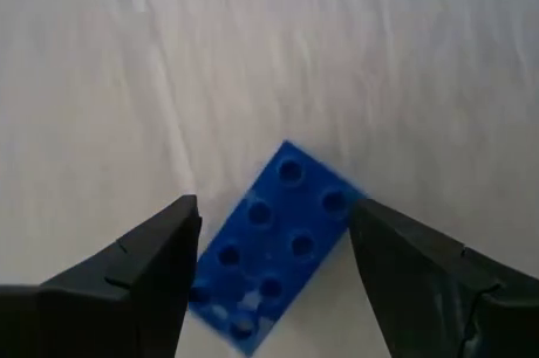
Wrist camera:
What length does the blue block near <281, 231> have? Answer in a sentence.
The estimate for the length of the blue block near <281, 231> is 2.2 in.
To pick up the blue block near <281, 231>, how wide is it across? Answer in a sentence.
The true width of the blue block near <281, 231> is 1.1 in.
